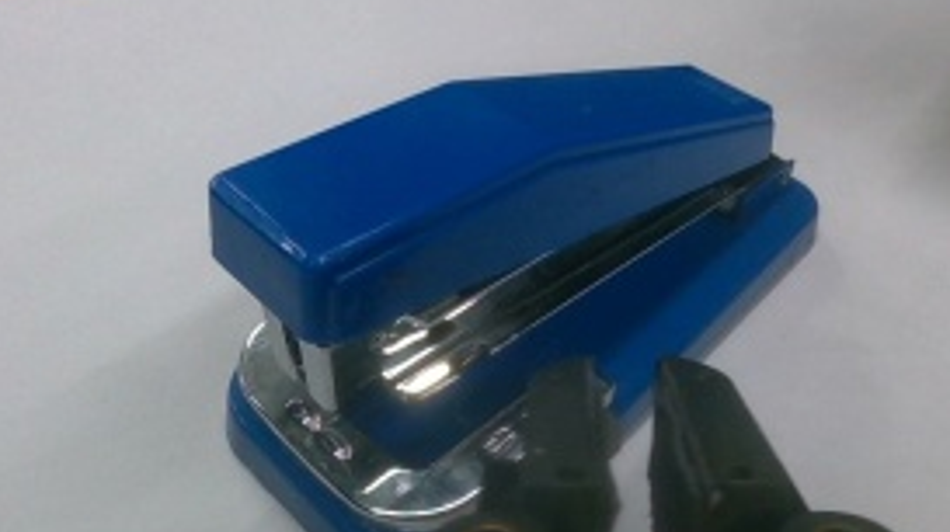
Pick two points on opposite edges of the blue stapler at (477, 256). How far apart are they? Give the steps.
Physical size: about 11.5 cm
Opposite edges: (233, 442), (712, 78)
Size in pixels = sqrt((712 - 233)^2 + (442 - 78)^2) = 602 px
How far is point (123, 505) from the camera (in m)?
0.124
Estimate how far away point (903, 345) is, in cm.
16.3
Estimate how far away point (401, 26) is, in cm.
23.0
